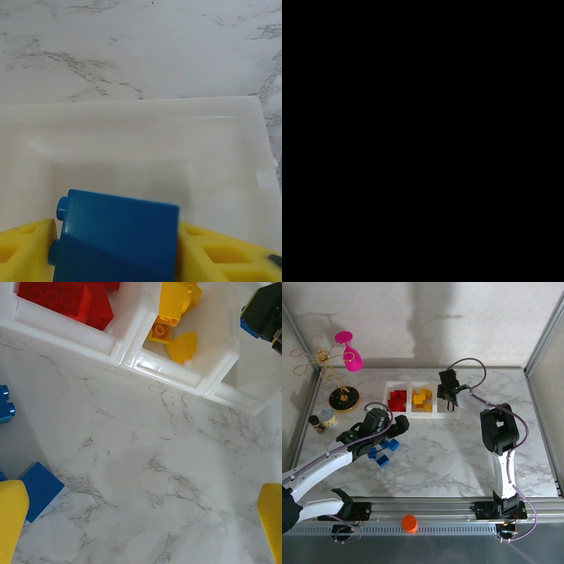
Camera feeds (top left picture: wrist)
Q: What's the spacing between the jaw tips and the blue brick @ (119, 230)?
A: ~1.9 centimetres
